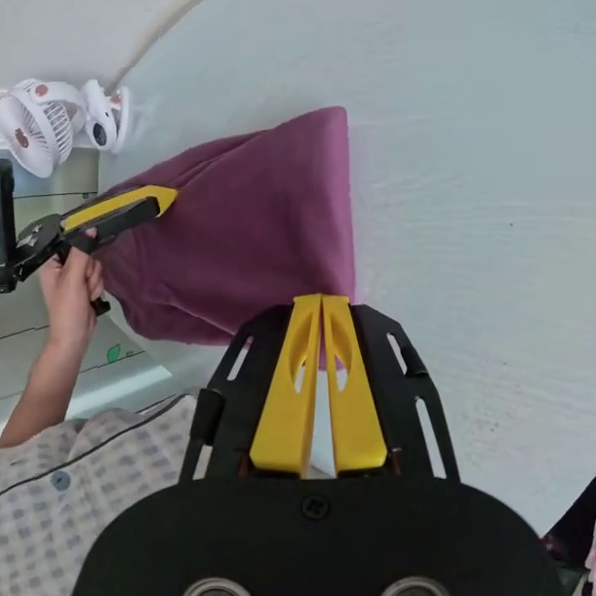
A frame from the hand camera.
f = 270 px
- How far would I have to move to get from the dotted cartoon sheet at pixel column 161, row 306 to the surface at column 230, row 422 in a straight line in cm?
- Not visible.
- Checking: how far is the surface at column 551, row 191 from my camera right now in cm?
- Approx. 11.2 cm.
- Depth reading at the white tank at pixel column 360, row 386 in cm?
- White tank not found.
